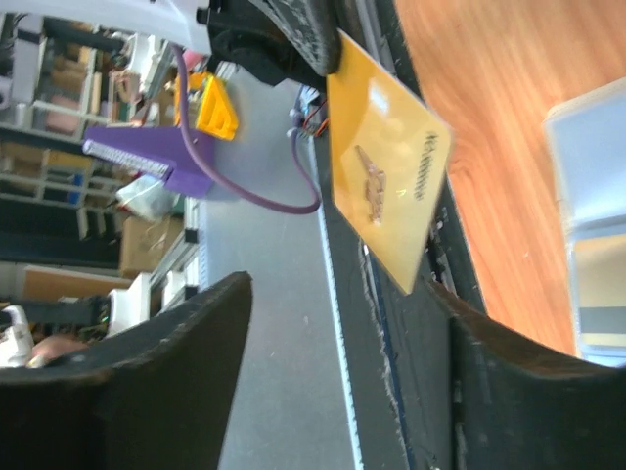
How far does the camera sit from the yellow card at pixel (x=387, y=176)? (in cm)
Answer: 12.8 centimetres
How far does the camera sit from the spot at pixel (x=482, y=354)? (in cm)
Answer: 7.5 centimetres
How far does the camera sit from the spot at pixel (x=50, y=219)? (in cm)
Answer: 456.4 centimetres
